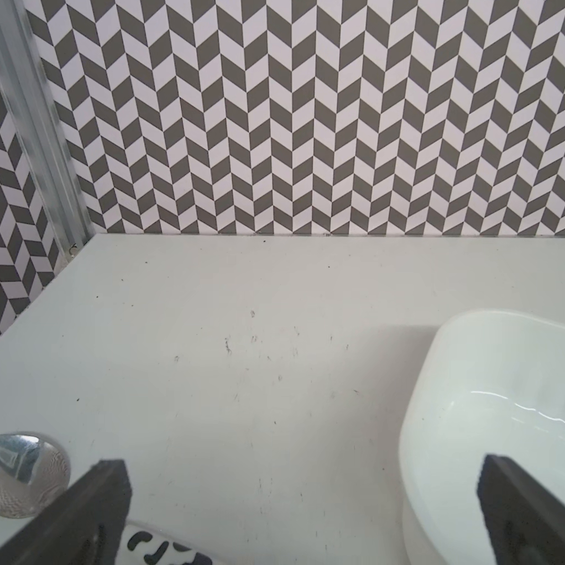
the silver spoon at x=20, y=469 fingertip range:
19.5 centimeters
